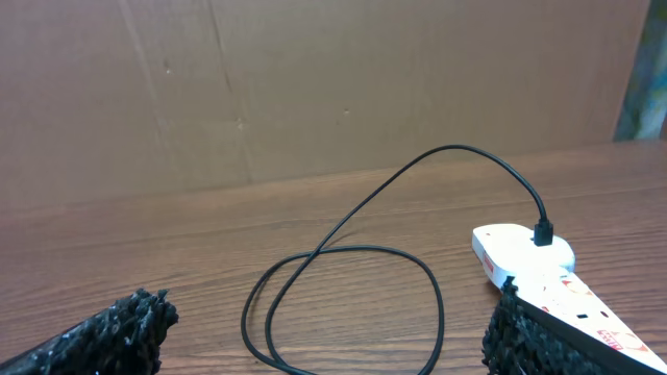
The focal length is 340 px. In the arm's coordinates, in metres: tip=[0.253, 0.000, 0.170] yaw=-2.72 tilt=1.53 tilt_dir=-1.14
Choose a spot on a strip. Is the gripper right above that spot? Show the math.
Strip: at (542, 276)
Going straight down, the gripper lands: below the picture
Gap right in the picture ≈ 0.160 m
Gap up in the picture ≈ 0.151 m
Picture right, in the arm's axes = (cos(yaw), sin(yaw)) = (cos(-2.72), sin(-2.72)) = (-0.912, -0.409)
Picture up, in the arm's axes = (-sin(yaw), cos(yaw)) = (0.409, -0.912)
Move = gap right × picture right + gap up × picture up = 0.160 × (-0.912, -0.409) + 0.151 × (0.409, -0.912) = (-0.084, -0.203) m
New position = tip + move = (0.253, 0.000) + (-0.084, -0.203) = (0.169, -0.203) m
Length of the move = √((-0.084)² + (-0.203)²) = 0.220 m
Lined up (within 0.02 m)? 0.220 ≥ 0.02, so no
